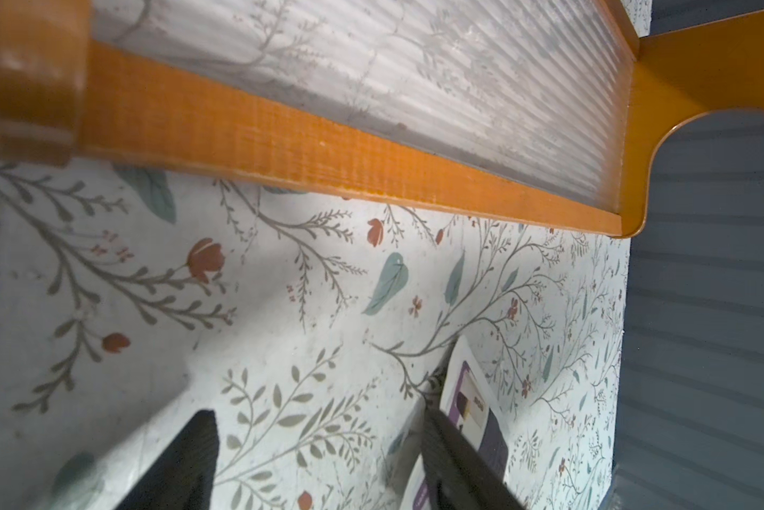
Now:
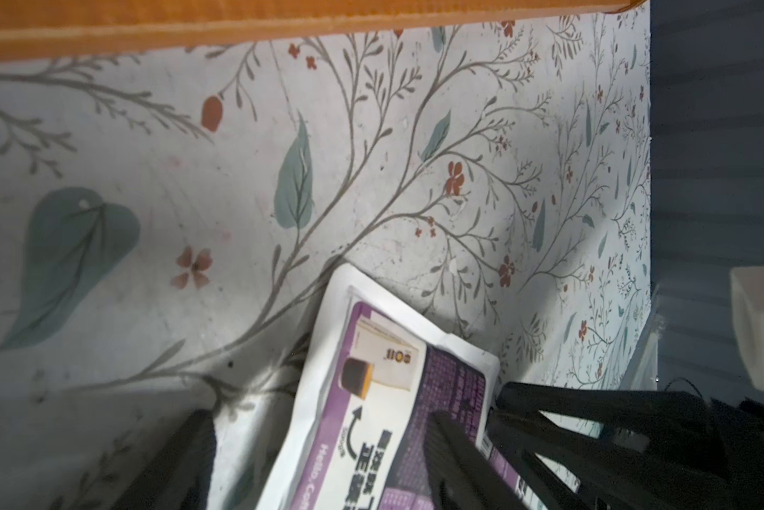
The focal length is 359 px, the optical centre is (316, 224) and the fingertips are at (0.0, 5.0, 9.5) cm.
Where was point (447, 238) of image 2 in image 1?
[503, 345]
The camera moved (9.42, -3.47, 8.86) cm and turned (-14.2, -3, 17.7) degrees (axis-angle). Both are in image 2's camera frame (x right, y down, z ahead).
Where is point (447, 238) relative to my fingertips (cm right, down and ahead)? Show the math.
Same point in image 1: (503, 345)
Lens distortion: small
Without the rotation = (503, 345) rotated by (14.2, 3, -17.7) degrees = (536, 191)
Parallax in x = 536 - 447 = 89 px
Pixels from centre = 536 - 316 = 220 px
Depth = (focal length · move right - pixels from centre · move ahead) / parallax = (359 · 9.42 - 220 · 8.86) / 89 = (3381.78 - 1949.2) / 89 = 1432.58 / 89 = 16.1 cm
Right of the camera = (x - centre x) · depth / focal length = (447 - 316) · 16.1 / 359 = 5.9 cm
Down from the camera = (y - centre y) · depth / focal length = (238 - 224) · 16.1 / 359 = 0.6 cm
From the fingertips = (right, down, depth) - fingertips = (5.9, 0.6, 16.1) - (0.0, 5.0, 9.5) = (5.9, -4.4, 6.6) cm
If I closed now, would that point be between the fingertips? no
